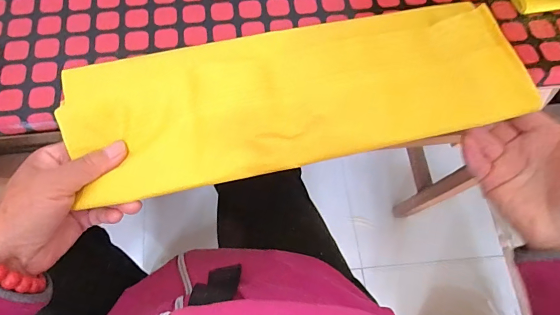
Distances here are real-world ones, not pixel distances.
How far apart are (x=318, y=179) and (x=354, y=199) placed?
0.120m

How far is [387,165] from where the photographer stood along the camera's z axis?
3.531ft

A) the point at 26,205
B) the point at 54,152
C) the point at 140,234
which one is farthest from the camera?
the point at 140,234

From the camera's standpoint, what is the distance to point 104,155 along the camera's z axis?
26.3cm

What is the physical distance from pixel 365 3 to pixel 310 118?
5.85 inches

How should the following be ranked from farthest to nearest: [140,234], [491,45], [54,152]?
1. [140,234]
2. [491,45]
3. [54,152]

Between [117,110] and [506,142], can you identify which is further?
[506,142]

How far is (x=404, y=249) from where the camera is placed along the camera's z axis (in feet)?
3.436

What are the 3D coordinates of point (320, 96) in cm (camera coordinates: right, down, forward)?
(3.0, -4.6, 27.8)

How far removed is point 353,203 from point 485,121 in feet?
2.571

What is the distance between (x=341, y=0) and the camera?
1.136ft

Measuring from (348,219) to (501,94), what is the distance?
2.562 feet

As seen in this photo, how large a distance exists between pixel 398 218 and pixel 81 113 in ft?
3.138

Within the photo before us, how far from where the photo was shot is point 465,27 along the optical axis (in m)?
0.311

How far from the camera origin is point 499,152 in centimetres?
31.7

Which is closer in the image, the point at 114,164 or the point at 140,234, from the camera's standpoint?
the point at 114,164

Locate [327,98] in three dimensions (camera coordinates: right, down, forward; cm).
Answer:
(3.5, -4.4, 27.7)

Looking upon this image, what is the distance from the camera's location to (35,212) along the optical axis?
0.228 m

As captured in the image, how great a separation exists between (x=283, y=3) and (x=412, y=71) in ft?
0.440

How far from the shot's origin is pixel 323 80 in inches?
11.29

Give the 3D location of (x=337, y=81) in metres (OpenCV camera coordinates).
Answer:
(0.045, -0.060, 0.288)

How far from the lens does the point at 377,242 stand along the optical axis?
3.339 feet

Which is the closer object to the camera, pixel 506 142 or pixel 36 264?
pixel 36 264
